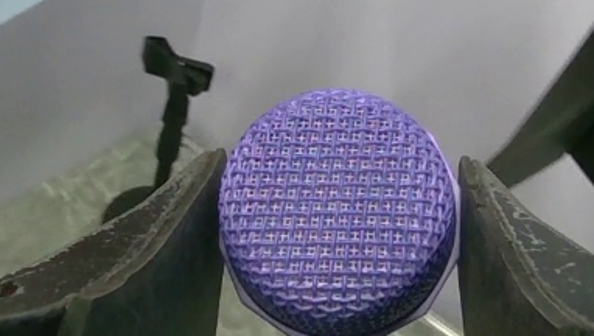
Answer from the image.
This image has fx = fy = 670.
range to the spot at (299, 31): 31 inches
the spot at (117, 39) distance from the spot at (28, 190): 8 inches
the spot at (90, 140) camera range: 33 inches
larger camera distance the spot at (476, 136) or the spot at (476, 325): the spot at (476, 136)
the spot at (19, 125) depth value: 29 inches
